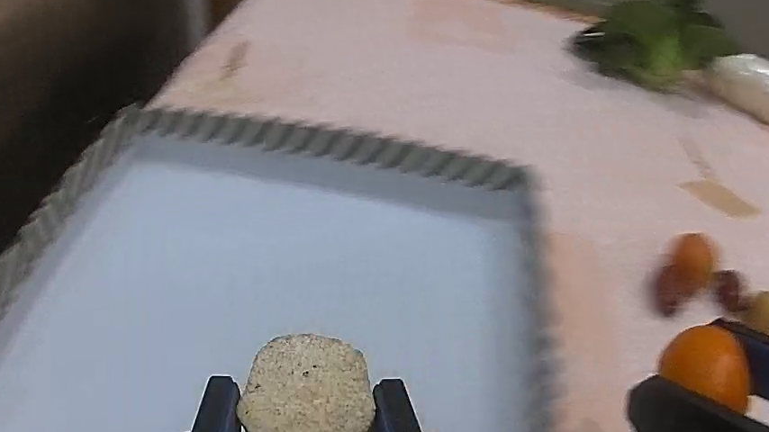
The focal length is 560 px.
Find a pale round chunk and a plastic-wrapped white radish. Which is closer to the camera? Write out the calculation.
Pale round chunk: pixel (307, 407), depth ≈ 11.1 cm
Plastic-wrapped white radish: pixel (757, 85), depth ≈ 40.5 cm
Compare the depths: 11.1 < 40.5
Closer to the camera: pale round chunk
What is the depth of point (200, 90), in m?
0.39
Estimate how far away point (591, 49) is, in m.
0.46
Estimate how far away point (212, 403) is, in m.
0.11
